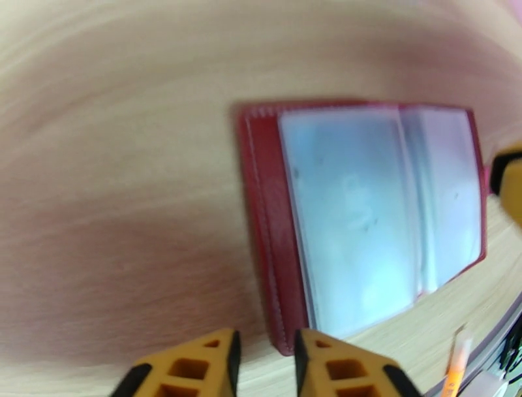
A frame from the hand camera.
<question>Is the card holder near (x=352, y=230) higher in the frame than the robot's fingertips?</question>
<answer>Yes.</answer>
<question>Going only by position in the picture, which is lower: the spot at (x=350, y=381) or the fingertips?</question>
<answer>The spot at (x=350, y=381) is lower in the picture.</answer>
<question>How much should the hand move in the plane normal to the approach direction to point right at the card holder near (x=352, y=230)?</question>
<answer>Move the gripper 33 mm to the right and 27 mm up.</answer>
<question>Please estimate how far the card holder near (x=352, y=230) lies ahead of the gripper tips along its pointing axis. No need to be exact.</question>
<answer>30 mm along the approach axis.</answer>
